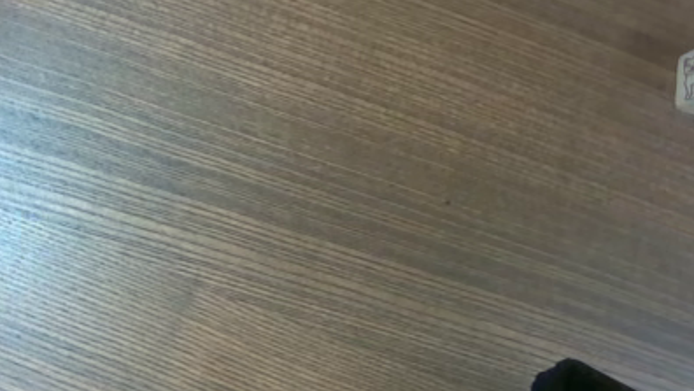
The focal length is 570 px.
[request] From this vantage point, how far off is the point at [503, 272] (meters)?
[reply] 0.264 meters
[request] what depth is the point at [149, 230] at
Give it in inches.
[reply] 9.1 inches
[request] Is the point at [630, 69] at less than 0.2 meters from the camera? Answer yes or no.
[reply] no
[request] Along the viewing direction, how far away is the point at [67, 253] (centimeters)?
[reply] 22.0 centimeters
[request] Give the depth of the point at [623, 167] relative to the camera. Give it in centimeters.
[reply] 29.0 centimeters
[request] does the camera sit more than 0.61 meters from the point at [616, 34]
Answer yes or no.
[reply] no
